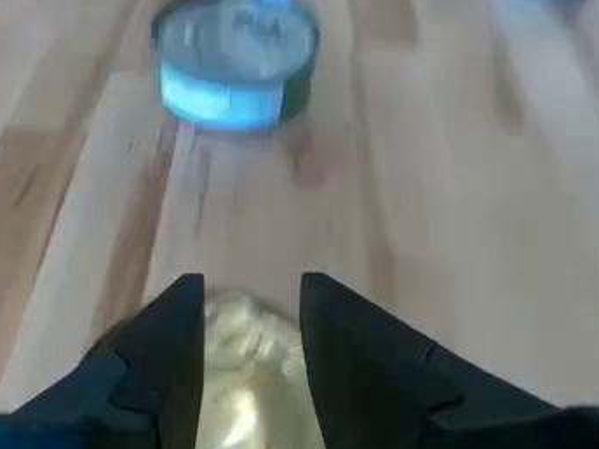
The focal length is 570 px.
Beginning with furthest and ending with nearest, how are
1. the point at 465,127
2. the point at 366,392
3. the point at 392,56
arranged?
the point at 392,56, the point at 465,127, the point at 366,392

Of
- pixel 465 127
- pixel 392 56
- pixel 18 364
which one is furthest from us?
pixel 392 56

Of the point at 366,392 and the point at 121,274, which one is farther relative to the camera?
the point at 121,274

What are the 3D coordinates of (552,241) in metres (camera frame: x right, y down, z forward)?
(0.105, 0.007, 0.258)

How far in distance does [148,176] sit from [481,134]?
166mm

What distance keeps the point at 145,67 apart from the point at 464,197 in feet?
0.584

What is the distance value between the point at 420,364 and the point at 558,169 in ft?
0.791

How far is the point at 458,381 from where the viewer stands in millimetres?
69

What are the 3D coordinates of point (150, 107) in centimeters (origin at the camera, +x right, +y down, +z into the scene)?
(-7.7, -6.1, 28.2)

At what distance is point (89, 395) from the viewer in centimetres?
5.8

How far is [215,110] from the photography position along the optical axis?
0.265 m

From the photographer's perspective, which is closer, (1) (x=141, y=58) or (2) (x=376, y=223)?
(2) (x=376, y=223)

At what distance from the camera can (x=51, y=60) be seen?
0.976ft

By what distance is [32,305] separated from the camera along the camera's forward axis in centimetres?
20.5

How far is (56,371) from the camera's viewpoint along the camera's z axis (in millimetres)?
191

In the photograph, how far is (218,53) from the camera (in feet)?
0.860

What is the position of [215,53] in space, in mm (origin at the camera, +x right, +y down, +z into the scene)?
(-40, -81, 262)

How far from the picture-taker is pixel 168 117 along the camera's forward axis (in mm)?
278

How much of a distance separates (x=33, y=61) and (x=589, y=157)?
29.2 cm

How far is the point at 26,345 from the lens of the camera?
195 millimetres

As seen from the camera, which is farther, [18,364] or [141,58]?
[141,58]

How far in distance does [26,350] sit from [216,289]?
2.92 inches

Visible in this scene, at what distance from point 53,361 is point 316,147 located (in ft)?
0.505
